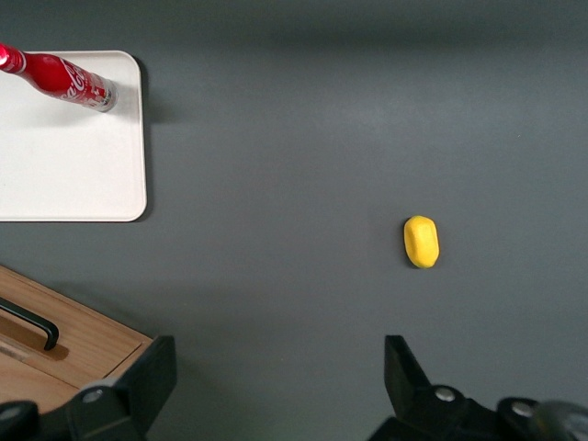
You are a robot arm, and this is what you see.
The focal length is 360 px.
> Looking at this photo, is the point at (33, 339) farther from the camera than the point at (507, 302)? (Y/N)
N.
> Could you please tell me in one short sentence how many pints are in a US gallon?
There are eight pints in a US gallon.
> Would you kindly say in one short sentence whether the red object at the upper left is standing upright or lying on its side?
It is lying on its side.
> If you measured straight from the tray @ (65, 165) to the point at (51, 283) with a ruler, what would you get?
About 20.0 cm.
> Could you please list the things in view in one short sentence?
I can see a red bottle on a white tray, a small yellow object, a wooden piece of furniture with a black handle, and black gripper parts on a grey surface.
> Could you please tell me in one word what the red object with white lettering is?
Bottle
